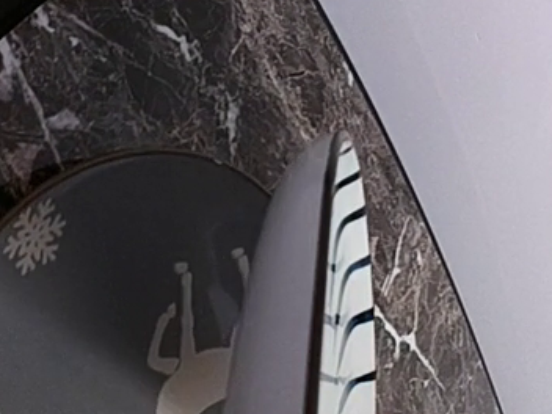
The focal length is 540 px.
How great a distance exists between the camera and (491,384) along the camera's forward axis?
2.039 feet

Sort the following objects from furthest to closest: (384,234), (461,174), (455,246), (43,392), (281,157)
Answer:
1. (455,246)
2. (461,174)
3. (384,234)
4. (281,157)
5. (43,392)

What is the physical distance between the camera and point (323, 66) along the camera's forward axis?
13.03 inches

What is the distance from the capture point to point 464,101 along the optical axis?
36.8cm

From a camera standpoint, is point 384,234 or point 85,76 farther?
point 384,234

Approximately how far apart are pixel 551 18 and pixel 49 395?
0.334 m

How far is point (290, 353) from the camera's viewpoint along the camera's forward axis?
0.077 meters

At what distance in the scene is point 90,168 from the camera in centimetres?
17.7

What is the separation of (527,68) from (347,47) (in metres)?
0.128

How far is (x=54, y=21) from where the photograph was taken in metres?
0.189

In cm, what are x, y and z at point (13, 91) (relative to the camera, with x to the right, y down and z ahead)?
(-9.5, -4.2, 17.7)

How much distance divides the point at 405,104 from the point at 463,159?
0.066 meters

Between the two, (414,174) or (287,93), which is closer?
(287,93)

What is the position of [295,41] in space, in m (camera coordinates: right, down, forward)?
(0.012, -0.098, 0.309)

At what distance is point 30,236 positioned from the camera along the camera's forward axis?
0.532 ft

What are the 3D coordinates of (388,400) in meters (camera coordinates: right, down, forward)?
(0.088, 0.148, 0.392)

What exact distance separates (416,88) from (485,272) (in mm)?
214

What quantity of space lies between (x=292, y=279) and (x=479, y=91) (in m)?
0.319

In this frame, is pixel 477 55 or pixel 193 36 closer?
pixel 193 36

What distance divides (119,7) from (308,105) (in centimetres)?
13.6

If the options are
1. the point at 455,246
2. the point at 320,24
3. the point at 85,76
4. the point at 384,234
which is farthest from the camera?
the point at 455,246

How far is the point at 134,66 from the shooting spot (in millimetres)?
220

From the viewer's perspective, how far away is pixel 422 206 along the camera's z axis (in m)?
0.463
